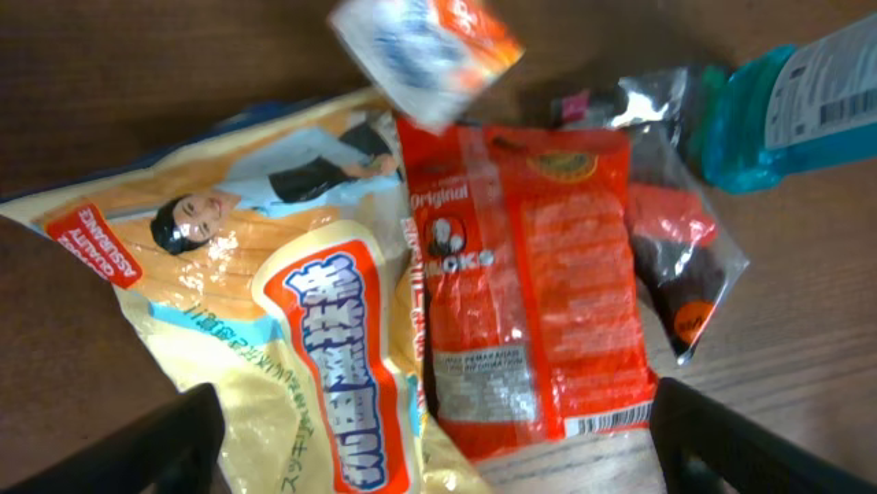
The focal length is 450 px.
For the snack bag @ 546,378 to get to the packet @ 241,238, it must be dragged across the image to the left.
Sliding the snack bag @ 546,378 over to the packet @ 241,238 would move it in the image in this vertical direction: up.
